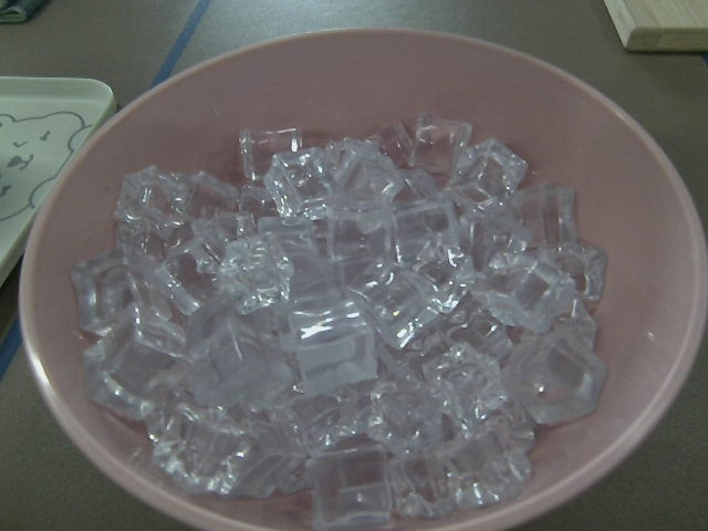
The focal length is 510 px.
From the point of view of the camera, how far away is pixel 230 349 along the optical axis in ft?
0.541

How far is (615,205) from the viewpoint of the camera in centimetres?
18.7

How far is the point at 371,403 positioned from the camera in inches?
6.60

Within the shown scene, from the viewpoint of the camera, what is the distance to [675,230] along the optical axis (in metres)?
0.158

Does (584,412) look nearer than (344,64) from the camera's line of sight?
Yes

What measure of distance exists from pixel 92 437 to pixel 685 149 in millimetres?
341

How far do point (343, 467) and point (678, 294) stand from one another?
0.111m

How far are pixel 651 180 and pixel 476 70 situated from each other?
0.085 meters

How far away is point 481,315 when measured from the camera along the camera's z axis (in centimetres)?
18.4

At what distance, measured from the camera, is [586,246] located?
19.8cm

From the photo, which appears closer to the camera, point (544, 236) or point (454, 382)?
point (454, 382)

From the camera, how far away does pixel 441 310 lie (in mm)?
185

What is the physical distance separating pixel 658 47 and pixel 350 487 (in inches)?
15.10

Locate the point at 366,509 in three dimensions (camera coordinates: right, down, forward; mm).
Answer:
(4, 70, 149)

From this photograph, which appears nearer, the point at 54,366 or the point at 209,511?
the point at 209,511

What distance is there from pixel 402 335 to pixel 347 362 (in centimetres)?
2.4

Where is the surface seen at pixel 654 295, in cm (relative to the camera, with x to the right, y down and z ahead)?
(9.4, 0.9, 16.1)

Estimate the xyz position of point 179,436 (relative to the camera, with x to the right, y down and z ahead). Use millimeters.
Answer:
(-50, 48, 147)

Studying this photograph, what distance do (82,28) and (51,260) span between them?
1.207 feet

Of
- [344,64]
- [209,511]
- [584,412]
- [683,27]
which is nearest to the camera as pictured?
[209,511]

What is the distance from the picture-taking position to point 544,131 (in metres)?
0.208

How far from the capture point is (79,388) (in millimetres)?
140

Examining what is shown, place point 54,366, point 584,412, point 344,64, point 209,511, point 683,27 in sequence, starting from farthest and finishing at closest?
point 683,27
point 344,64
point 584,412
point 54,366
point 209,511
